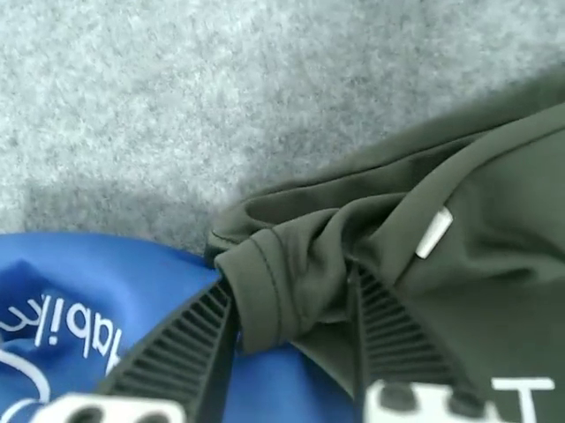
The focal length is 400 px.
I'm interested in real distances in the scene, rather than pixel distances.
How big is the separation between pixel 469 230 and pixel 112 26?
6.46 inches

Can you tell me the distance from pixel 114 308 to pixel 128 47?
0.11 metres

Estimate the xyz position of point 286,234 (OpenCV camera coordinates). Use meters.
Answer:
(0.002, 0.008, 0.127)

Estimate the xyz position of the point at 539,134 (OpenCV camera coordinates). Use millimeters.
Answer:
(83, -25, 128)

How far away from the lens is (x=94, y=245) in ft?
0.46

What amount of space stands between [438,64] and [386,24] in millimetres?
25

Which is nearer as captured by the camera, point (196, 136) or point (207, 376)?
point (207, 376)

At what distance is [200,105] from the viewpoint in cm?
16.7

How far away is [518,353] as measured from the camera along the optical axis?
0.410 ft

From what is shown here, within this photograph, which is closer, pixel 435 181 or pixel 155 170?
pixel 435 181

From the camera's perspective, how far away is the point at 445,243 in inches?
5.20

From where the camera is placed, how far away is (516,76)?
0.15 m

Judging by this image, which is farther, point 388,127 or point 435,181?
point 388,127

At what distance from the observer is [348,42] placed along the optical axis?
0.15 meters

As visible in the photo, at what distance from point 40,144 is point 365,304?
0.529 feet

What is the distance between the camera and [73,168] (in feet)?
0.59

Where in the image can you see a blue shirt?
(132, 291)

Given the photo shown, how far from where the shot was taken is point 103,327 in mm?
140
